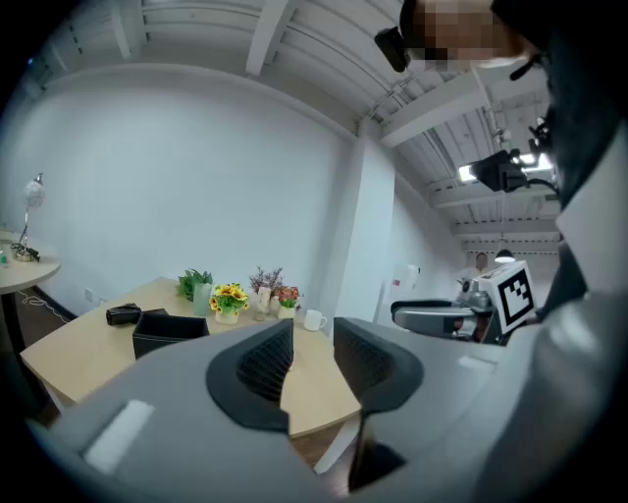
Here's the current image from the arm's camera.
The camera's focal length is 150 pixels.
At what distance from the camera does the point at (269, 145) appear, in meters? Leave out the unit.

1.120

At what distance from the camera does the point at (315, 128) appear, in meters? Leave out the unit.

1.311

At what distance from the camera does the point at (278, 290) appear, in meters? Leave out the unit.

0.791

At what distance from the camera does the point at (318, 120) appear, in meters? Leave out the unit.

1.308

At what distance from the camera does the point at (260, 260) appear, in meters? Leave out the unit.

1.143

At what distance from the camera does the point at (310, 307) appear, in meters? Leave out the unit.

1.338

